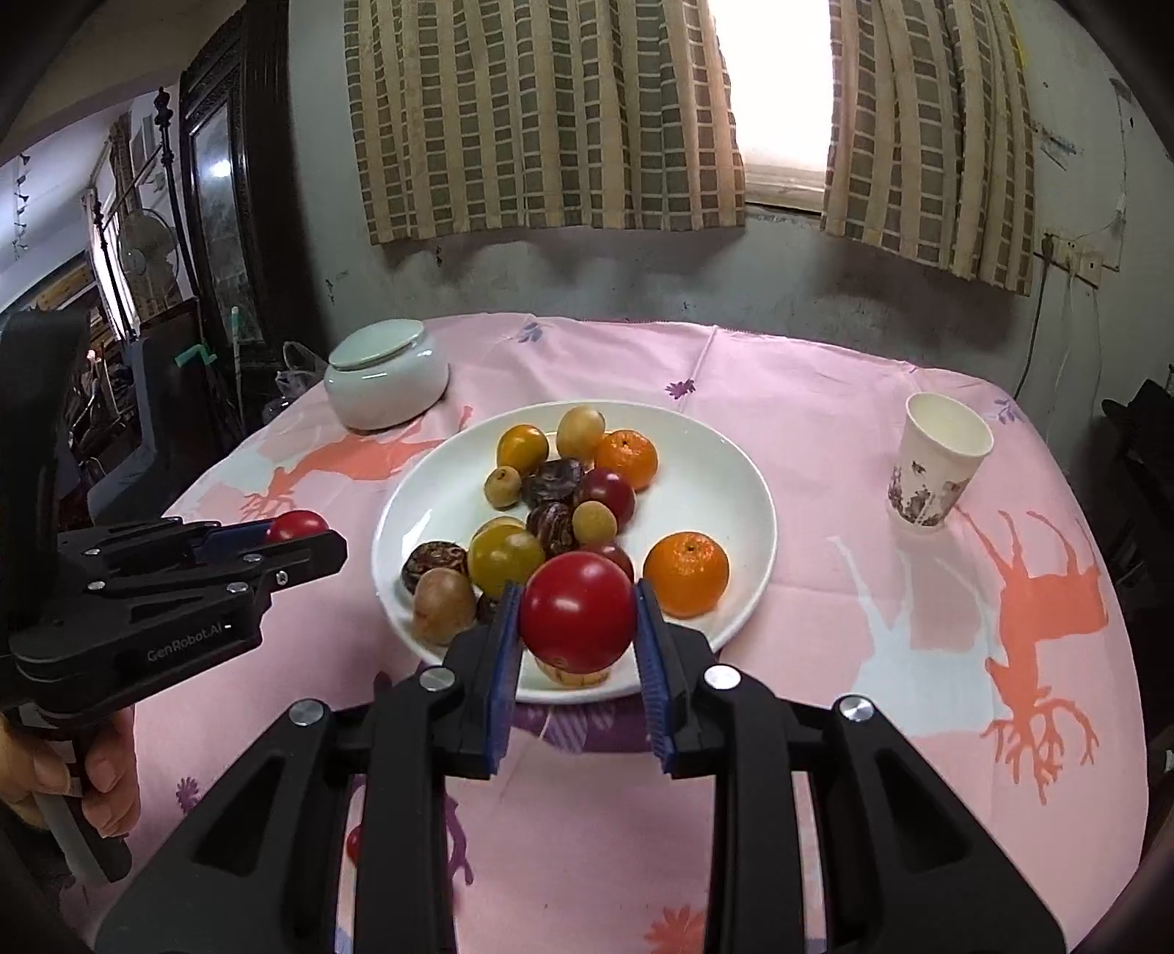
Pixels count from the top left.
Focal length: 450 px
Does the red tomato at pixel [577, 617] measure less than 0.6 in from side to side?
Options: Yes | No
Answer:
No
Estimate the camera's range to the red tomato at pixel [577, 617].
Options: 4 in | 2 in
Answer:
4 in
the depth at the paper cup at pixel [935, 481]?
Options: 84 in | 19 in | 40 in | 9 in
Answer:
9 in
